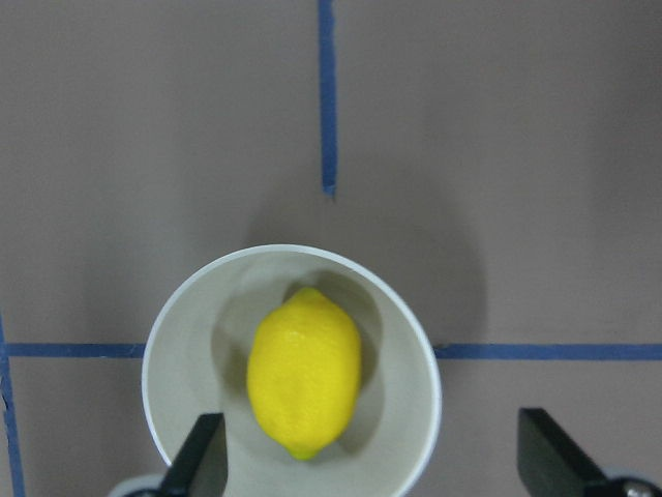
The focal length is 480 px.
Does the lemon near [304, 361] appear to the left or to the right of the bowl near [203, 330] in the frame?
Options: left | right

right

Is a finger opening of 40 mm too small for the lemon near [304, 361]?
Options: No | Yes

Yes

